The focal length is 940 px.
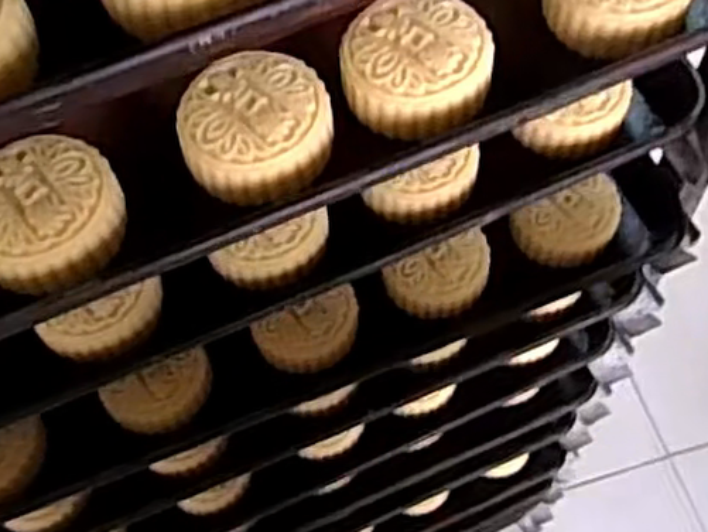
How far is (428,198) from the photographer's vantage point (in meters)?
0.492

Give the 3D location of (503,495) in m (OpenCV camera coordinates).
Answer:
(0.163, 0.250, 1.024)

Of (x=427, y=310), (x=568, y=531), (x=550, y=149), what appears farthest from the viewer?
(x=568, y=531)

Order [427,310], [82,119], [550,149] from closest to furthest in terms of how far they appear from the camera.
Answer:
[82,119]
[550,149]
[427,310]

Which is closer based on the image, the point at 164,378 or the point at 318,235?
the point at 318,235

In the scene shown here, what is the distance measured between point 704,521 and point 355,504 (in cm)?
76.2

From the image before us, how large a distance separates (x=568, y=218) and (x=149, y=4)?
341mm

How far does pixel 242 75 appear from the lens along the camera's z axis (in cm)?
40.8

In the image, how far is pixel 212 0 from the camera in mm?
313

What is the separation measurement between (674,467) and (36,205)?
1.282 m

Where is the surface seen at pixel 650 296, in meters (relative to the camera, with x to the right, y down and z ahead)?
(0.215, 0.022, 0.685)

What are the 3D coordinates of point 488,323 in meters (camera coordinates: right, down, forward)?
(0.085, 0.036, 0.593)

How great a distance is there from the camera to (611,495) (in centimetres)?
144.5

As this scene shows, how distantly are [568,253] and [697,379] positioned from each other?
95.4cm

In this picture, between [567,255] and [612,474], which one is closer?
[567,255]

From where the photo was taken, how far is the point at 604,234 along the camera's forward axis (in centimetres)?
58.0

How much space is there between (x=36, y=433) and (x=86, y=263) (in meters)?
0.192

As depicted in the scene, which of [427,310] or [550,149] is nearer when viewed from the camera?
[550,149]

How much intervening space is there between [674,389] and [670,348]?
64 millimetres

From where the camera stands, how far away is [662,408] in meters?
1.465

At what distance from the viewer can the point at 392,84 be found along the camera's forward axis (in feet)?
1.318

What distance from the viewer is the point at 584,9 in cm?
42.1

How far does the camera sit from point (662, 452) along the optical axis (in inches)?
57.17
